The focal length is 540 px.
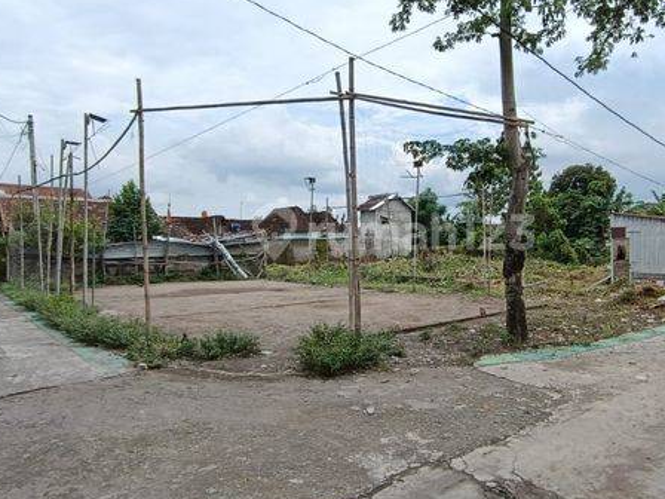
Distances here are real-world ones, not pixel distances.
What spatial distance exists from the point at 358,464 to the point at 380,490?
17.0 inches

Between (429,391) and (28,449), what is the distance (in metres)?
3.51

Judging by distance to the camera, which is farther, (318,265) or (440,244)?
(440,244)

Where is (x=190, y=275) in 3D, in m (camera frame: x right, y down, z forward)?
(-6.32, 1.15, 25.65)

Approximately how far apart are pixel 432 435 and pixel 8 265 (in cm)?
2227

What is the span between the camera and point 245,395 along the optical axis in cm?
570

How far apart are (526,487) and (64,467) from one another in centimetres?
317

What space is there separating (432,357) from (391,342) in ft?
1.95

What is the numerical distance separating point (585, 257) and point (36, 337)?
21646 millimetres

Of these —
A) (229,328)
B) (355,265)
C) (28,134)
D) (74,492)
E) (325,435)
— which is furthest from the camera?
(28,134)

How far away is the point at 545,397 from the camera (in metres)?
5.35

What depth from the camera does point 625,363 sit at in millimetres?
6724

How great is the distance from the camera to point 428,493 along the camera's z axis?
342cm

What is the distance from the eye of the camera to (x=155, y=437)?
4589 mm

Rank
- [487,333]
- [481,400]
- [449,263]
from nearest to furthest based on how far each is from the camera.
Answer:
[481,400], [487,333], [449,263]

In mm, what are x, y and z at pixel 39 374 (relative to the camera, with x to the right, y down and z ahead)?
(-3435, 1479, 6948)

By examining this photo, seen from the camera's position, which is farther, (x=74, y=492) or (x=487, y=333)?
(x=487, y=333)

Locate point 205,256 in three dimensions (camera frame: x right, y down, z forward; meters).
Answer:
(-5.91, 0.29, 26.70)

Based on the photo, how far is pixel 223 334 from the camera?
24.9 ft

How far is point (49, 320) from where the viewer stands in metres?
11.3

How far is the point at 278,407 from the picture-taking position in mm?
5243

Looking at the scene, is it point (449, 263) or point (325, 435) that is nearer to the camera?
point (325, 435)

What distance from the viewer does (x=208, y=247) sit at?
1051 inches
